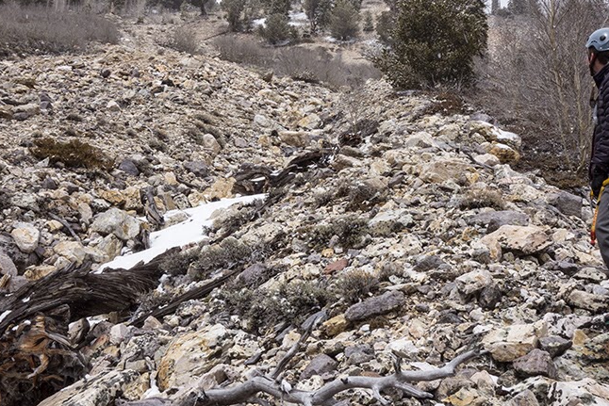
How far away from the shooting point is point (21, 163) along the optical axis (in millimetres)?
7872

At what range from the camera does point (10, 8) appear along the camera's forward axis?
22.3 meters

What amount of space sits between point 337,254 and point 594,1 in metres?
10.1

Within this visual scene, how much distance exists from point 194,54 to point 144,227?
15404 millimetres

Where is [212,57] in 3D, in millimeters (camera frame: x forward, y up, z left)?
(20412, 6623, 4134)

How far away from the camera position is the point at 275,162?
420 inches

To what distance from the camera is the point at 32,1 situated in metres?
28.8

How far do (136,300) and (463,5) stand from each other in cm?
1278

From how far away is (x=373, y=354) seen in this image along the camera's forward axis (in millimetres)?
2877

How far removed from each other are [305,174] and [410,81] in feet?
25.3

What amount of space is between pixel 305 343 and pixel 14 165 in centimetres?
681

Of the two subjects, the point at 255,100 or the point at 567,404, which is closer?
the point at 567,404

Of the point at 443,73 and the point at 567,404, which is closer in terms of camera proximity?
the point at 567,404

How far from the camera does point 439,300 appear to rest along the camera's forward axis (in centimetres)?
342

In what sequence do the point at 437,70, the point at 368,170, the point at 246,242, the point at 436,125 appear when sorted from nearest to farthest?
the point at 246,242, the point at 368,170, the point at 436,125, the point at 437,70

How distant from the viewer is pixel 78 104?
36.4ft

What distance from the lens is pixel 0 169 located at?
7.41 meters

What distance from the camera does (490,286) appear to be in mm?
3351

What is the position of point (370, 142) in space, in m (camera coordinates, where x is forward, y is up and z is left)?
(9.15, 1.25, -1.37)

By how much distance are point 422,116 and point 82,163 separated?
7.27 m

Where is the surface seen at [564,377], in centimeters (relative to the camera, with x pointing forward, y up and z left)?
(243, -93, -139)

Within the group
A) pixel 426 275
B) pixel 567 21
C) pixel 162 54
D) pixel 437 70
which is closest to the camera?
pixel 426 275

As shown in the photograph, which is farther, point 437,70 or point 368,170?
point 437,70
